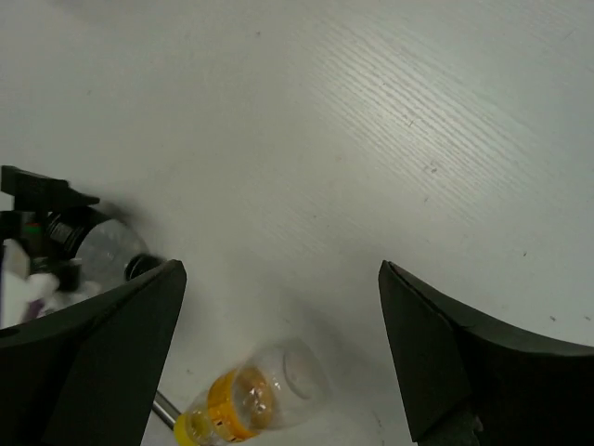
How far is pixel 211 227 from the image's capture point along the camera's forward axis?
13.46 inches

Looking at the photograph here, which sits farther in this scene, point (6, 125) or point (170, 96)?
point (6, 125)

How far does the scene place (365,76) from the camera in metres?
0.29

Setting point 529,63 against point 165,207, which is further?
point 165,207

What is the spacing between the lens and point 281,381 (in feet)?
0.94

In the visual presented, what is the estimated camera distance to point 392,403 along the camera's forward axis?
0.31m

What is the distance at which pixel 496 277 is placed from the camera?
27.7 cm

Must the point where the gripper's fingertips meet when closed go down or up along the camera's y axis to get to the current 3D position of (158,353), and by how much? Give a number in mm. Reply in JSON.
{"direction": "down", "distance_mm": 26}

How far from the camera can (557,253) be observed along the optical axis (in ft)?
0.87

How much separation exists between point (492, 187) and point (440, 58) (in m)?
0.11

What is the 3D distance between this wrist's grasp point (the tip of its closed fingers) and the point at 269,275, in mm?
183

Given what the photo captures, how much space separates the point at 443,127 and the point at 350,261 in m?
0.13

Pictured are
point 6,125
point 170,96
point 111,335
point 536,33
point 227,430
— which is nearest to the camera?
point 111,335

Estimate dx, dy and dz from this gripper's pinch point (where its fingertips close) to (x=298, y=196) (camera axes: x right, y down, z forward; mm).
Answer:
(7, -44, 166)

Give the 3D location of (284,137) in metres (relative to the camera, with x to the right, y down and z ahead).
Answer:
(-0.011, -0.078, 0.314)

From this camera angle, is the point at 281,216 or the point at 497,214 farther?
the point at 281,216

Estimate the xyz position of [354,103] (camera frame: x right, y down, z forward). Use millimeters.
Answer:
(46, -102, 295)

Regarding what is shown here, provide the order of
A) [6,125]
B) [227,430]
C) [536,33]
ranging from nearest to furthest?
1. [536,33]
2. [227,430]
3. [6,125]

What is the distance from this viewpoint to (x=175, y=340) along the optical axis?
0.36 metres

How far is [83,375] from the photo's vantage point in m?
0.08

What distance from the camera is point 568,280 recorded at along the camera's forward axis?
264 mm

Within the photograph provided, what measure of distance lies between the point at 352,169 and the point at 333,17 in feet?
0.41

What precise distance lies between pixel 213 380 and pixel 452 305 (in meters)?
0.31

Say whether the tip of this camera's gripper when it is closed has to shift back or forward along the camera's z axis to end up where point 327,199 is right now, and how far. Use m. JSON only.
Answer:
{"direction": "forward", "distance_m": 0.159}

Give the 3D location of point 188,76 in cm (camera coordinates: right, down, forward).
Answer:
(-10.0, -14.1, 33.5)

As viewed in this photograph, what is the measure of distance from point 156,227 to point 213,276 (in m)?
0.08

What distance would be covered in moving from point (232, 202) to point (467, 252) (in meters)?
0.20
